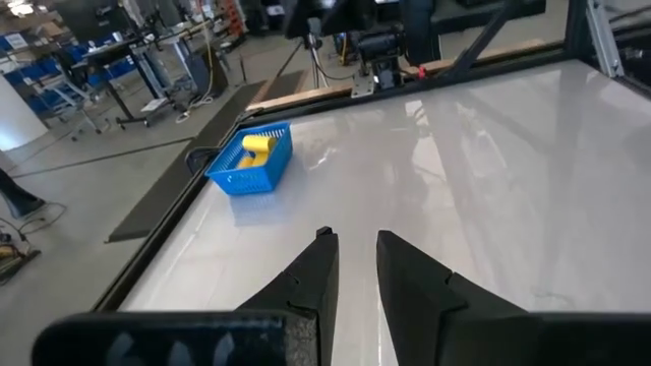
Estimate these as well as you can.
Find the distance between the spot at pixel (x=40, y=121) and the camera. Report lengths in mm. 4414
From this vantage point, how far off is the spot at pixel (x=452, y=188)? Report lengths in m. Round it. 0.43
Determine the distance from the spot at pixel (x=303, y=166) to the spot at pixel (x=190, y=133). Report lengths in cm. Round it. 317
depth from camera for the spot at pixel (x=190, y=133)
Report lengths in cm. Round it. 339
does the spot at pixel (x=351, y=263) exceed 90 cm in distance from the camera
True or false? false
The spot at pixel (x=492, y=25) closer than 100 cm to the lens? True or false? true
